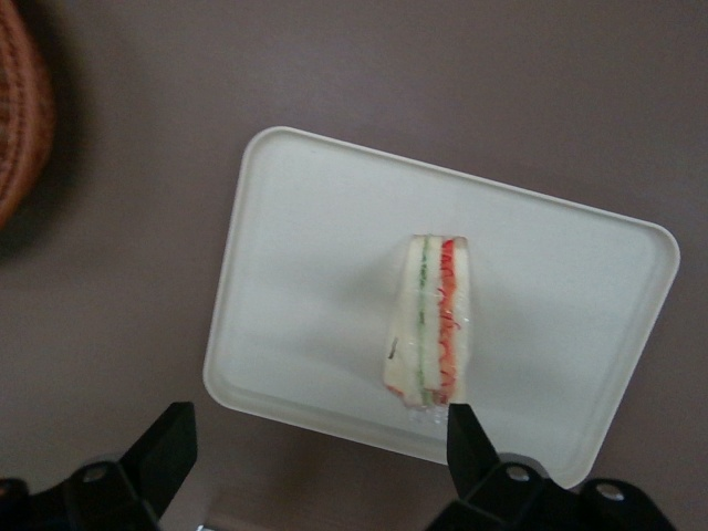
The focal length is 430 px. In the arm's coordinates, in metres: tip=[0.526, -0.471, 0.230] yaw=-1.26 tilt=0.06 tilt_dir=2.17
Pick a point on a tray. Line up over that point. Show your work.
Tray: pixel (571, 279)
Where the gripper would land: (357, 282)
Offset right in the image ≈ 0.187 m
Offset up in the image ≈ 0.003 m
Image right, in the arm's axes = (cos(yaw), sin(yaw)) = (cos(-1.26), sin(-1.26)) = (0.306, -0.952)
Image up, in the arm's axes = (-sin(yaw), cos(yaw)) = (0.952, 0.306)
Move = offset right × image right + offset up × image up = 0.187 × (0.306, -0.952) + 0.003 × (0.952, 0.306) = (0.060, -0.177) m
Goal = tip + move = (0.526, -0.471) + (0.060, -0.177) = (0.586, -0.648) m
Length of the move = √(0.060² + (-0.177)²) = 0.187 m
Lined up to begin with (within 0.02 m)? 0.187 ≥ 0.02, so no
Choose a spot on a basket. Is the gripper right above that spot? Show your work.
Basket: pixel (25, 89)
Where the gripper would land: (357, 282)
Offset right in the image ≈ -0.234 m
Offset up in the image ≈ 0.157 m
Image right, in the arm's axes = (cos(yaw), sin(yaw)) = (cos(-1.26), sin(-1.26)) = (0.306, -0.952)
Image up, in the arm's axes = (-sin(yaw), cos(yaw)) = (0.952, 0.306)
Move = offset right × image right + offset up × image up = -0.234 × (0.306, -0.952) + 0.157 × (0.952, 0.306) = (0.078, 0.271) m
Goal = tip + move = (0.526, -0.471) + (0.078, 0.271) = (0.604, -0.200) m
Length of the move = √(0.078² + 0.271²) = 0.282 m
Lined up (within 0.02 m)? 0.282 ≥ 0.02, so no
